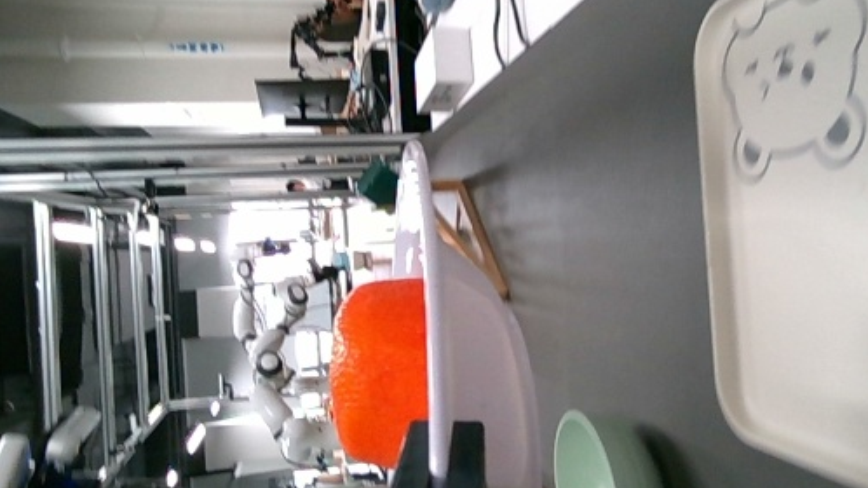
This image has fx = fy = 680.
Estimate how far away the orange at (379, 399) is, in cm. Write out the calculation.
True size ≈ 5.7 cm
Endpoints: (379, 281), (379, 466)
Size in pixels = 466 - 281 = 185 px
Distance = focal length * true size / size in pixels = 680 * 5.7 / 185 = 21.0 cm
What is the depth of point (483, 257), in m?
0.99
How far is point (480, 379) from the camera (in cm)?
16.9
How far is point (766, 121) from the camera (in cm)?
38.1
